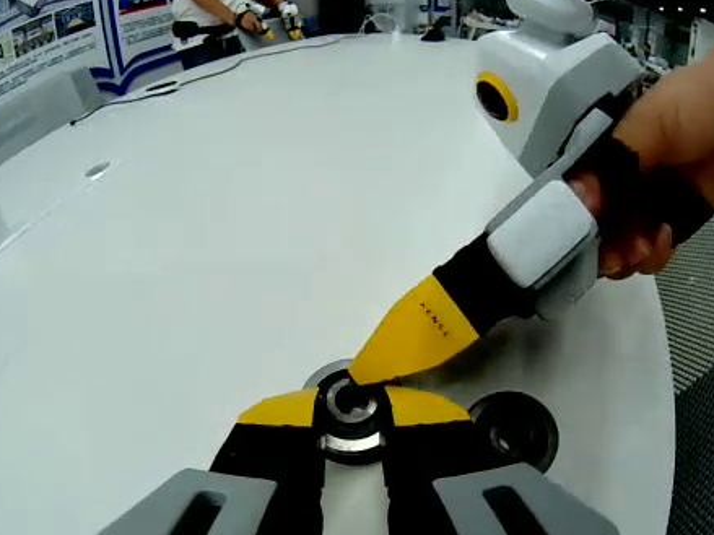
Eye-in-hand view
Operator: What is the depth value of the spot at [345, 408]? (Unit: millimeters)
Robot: 126 millimeters
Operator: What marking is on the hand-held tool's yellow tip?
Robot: It has small dark lettering printed across it.
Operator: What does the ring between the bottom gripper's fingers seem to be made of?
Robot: Metal
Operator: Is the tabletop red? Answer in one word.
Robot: No
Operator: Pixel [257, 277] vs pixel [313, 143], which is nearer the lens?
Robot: pixel [257, 277]
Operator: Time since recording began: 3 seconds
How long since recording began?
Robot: 3 seconds
